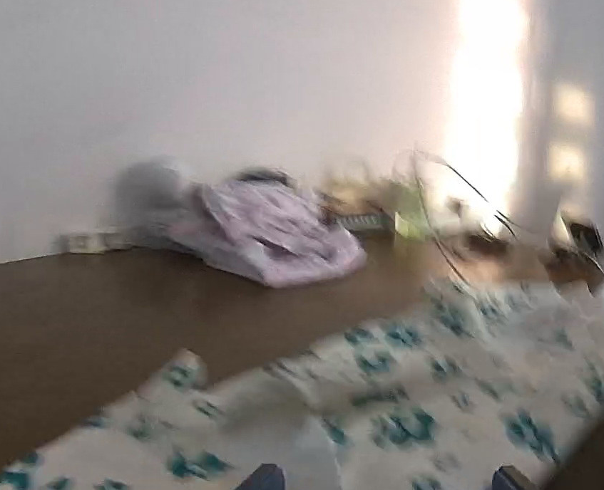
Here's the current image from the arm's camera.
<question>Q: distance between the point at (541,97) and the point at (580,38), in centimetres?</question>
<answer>Estimated: 20.9 cm.</answer>
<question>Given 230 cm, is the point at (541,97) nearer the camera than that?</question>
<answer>Yes.</answer>
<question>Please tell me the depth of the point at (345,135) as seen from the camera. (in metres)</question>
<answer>I'd estimate 0.920 m.</answer>
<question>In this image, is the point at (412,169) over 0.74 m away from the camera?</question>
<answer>Yes.</answer>
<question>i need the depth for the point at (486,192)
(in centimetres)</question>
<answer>About 107.2 cm from the camera.</answer>
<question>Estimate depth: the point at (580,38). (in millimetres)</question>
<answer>1081 mm or so.</answer>
